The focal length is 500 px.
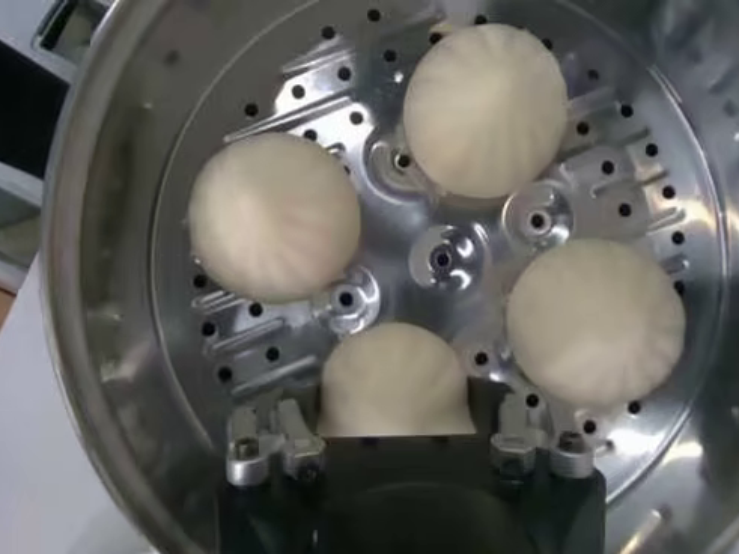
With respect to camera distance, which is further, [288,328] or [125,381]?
[288,328]

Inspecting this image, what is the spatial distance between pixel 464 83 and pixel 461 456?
141 mm

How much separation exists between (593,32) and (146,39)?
0.202 m

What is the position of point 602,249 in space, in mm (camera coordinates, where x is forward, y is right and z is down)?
(209, 100, -12)

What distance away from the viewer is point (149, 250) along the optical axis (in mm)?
230

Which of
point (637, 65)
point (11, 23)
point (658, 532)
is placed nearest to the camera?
point (658, 532)

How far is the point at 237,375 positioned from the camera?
24.1 centimetres

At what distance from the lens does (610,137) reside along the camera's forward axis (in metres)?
0.237

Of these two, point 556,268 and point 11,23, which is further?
point 11,23

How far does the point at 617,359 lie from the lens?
19.1 centimetres

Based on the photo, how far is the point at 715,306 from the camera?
0.737 feet

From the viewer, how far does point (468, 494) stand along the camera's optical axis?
0.422 feet

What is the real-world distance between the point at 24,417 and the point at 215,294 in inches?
10.20

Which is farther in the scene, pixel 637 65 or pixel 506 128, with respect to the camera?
pixel 637 65

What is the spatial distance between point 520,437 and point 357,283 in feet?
0.374

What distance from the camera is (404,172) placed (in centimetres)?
24.4

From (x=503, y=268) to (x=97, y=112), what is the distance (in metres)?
0.182

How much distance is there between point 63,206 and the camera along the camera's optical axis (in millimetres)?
179

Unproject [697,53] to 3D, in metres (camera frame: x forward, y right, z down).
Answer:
(0.212, 0.143, -0.097)

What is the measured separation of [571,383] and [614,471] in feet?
0.222

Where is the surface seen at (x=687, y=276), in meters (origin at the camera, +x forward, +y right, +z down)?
(0.229, 0.150, 0.000)

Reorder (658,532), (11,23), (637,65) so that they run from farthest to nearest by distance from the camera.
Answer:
(11,23)
(637,65)
(658,532)

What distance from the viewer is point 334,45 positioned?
0.817 feet
